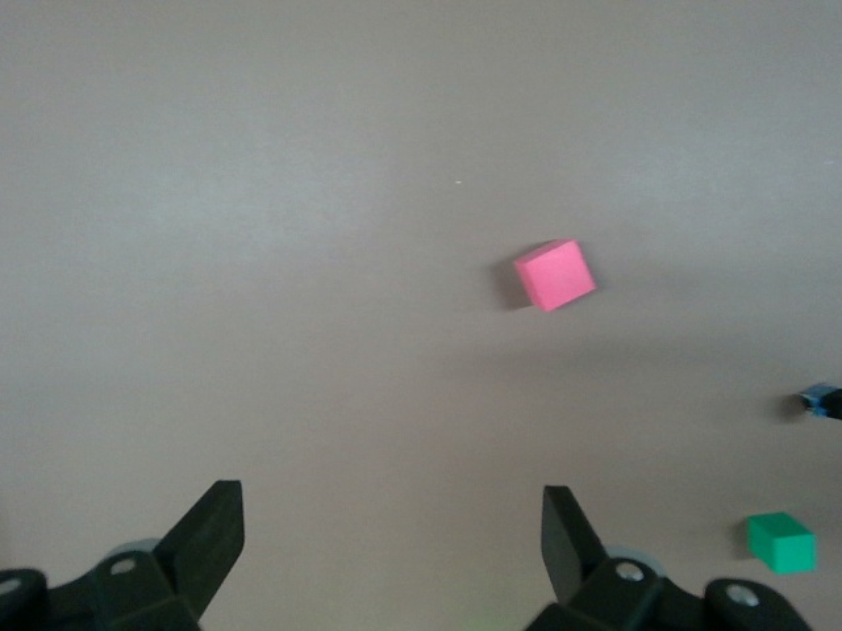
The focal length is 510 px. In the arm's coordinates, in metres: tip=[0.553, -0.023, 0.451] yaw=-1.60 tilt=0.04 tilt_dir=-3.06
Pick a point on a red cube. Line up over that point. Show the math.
Red cube: at (555, 276)
Where the gripper would land: (415, 325)
Error right in the picture ≈ 0.153 m
Error up in the picture ≈ 0.059 m
Picture right, in the arm's axes = (cos(yaw), sin(yaw)) = (cos(-1.60), sin(-1.60)) = (-0.029, -1.000)
Picture up, in the arm's axes = (-sin(yaw), cos(yaw)) = (1.000, -0.029)
Move = error right × picture right + error up × picture up = 0.153 × (-0.029, -1.000) + 0.059 × (1.000, -0.029) = (0.055, -0.155) m
Target = tip + move = (0.553, -0.023) + (0.055, -0.155) = (0.608, -0.178) m
Length of the move = √(0.055² + (-0.155)²) = 0.164 m
Lined up before moving (within 0.02 m)? 0.164 ≥ 0.02, so no
